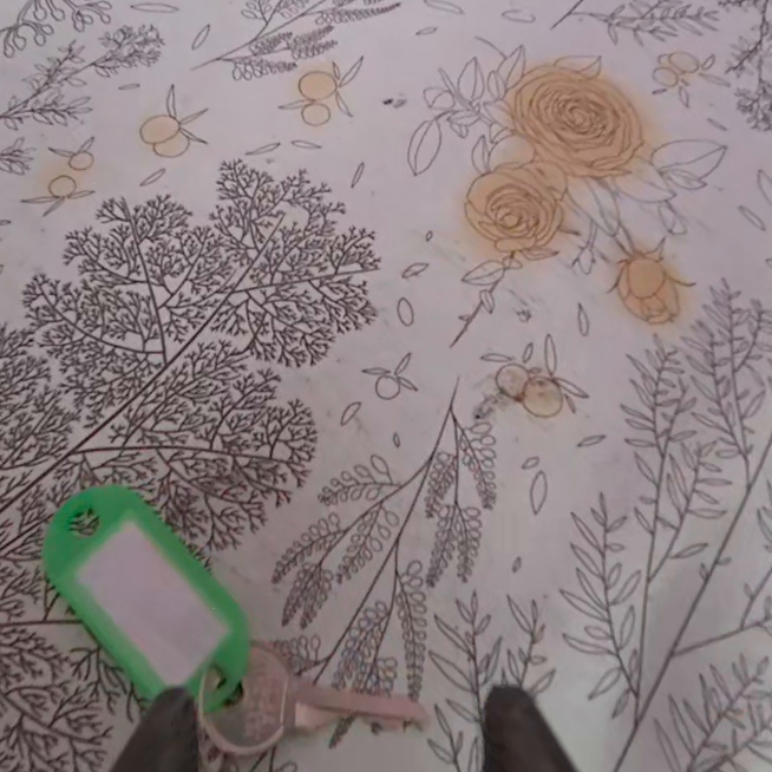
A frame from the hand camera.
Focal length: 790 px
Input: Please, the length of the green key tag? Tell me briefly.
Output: 4.9cm.
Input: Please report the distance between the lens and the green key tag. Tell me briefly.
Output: I'd say 15.4cm.
